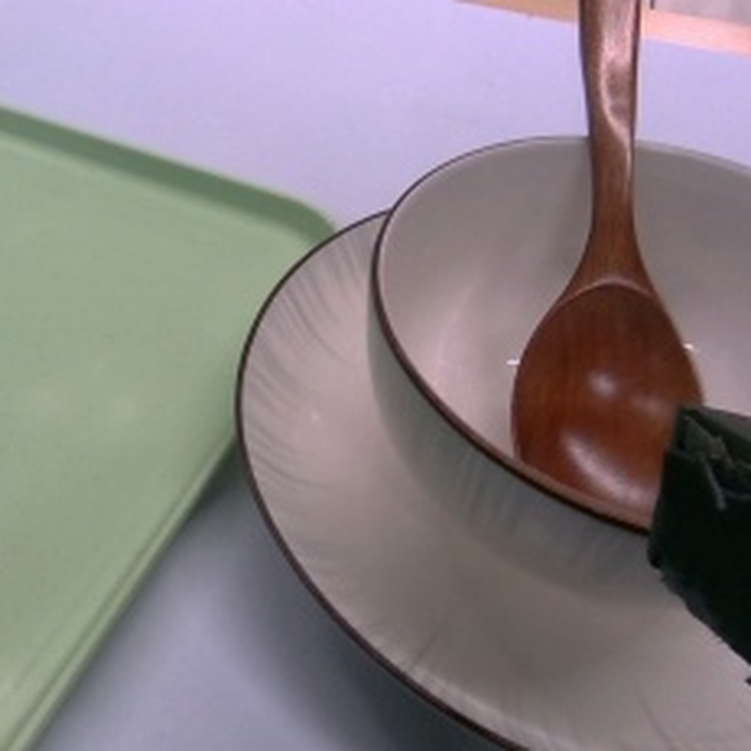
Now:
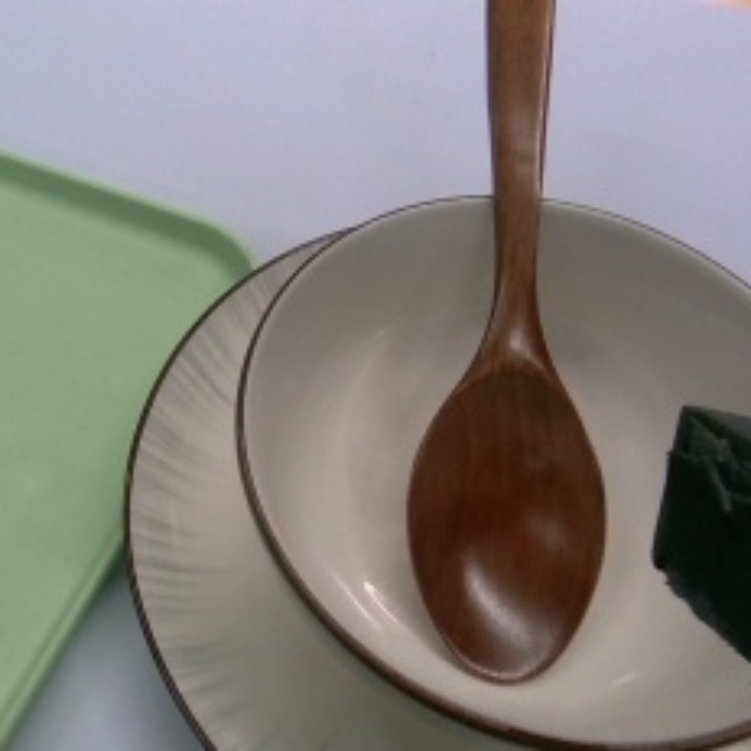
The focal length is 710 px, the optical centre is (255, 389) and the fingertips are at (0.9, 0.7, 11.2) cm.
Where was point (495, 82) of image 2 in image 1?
[587, 39]
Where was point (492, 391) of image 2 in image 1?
[590, 305]
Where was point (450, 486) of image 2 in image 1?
[550, 397]
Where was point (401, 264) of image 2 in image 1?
[501, 195]
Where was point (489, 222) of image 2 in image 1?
[585, 160]
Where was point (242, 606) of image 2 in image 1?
[342, 514]
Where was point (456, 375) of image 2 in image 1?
[556, 291]
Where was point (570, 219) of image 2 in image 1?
[663, 157]
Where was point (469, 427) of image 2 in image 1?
[568, 340]
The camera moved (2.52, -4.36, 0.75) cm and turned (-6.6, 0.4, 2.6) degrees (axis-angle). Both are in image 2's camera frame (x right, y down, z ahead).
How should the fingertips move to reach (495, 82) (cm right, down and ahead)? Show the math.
Match in image 1: (587, 39)
Lens distortion: small
With the camera's turn undone = (587, 39) rotated by (6.6, -0.4, -2.6) degrees = (584, -84)
Parallax in y = -84 − 82 = -166 px
Pixels from centre = -84 − 389 = -473 px
Depth = (focal length × move down − pixels from centre × move ahead) ÷ parallax = (710 × (-4.36) − (-473) × 0.75) ÷ (-166) = (-3095.6 − (-354.75)) ÷ (-166) = -2740.85 ÷ (-166) = 16.5 cm
Right of the camera = (x − centre x) × depth ÷ focal length = (495 − 255) × 16.5 ÷ 710 = 5.6 cm
Down from the camera = (y − centre y) × depth ÷ focal length = (82 − 389) × 16.5 ÷ 710 = -7.1 cm
Offset = (right, down, depth) − fingertips = (5.6, -7.1, 16.5) − (0.9, 0.7, 11.2) = (4.7, -7.8, 5.3) cm
Between the fingers? no
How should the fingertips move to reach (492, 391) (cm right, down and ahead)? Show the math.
Match in image 1: (590, 305)
Lens distortion: small
With the camera's turn undone = (590, 305) rotated by (6.6, -0.4, -2.6) degrees = (585, 206)
Parallax in y = 206 − 391 = -185 px
Pixels from centre = 206 − 389 = -183 px
Depth = (focal length × move down − pixels from centre × move ahead) ÷ parallax = (710 × (-4.36) − (-183) × 0.75) ÷ (-185) = (-3095.6 − (-137.25)) ÷ (-185) = -2958.35 ÷ (-185) = 16.0 cm
Right of the camera = (x − centre x) × depth ÷ focal length = (492 − 255) × 16.0 ÷ 710 = 5.3 cm
Down from the camera = (y − centre y) × depth ÷ focal length = (391 − 389) × 16.0 ÷ 710 = 0.0 cm
Offset = (right, down, depth) − fingertips = (5.3, 0.0, 16.0) − (0.9, 0.7, 11.2) = (4.4, -0.7, 4.8) cm
Between the fingers? no
